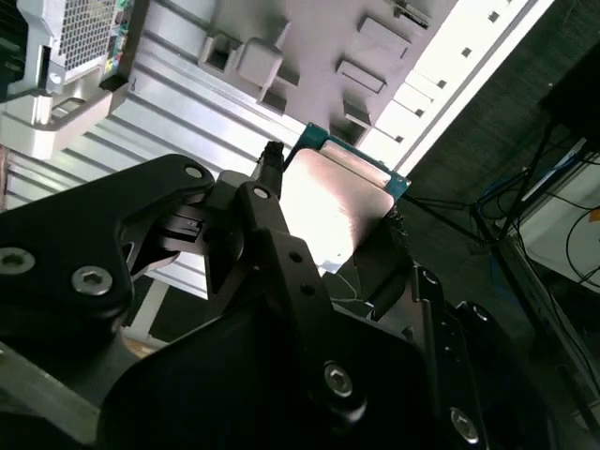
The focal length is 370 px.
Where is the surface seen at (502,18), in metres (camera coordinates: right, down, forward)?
(0.213, -0.213, 0.382)

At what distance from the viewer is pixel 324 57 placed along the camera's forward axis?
0.410m

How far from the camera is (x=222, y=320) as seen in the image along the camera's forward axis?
73 millimetres

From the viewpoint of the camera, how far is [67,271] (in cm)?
6.2

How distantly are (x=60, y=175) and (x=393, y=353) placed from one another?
58.4cm

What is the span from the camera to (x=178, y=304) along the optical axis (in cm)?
192.6

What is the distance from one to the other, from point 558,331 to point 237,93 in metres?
1.028

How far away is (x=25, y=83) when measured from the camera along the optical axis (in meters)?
0.295

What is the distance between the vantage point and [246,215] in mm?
99

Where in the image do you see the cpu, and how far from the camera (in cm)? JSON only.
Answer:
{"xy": [333, 207], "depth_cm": 14.7}

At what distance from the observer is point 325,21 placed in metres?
0.389

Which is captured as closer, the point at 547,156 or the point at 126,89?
the point at 126,89

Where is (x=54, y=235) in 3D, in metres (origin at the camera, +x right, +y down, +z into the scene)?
(-0.044, 0.002, 0.067)

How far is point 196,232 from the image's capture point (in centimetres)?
10.5

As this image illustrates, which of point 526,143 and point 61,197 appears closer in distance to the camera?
point 61,197

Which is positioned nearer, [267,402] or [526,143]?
[267,402]

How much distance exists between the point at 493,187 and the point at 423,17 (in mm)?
1254

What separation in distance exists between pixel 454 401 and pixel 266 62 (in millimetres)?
270
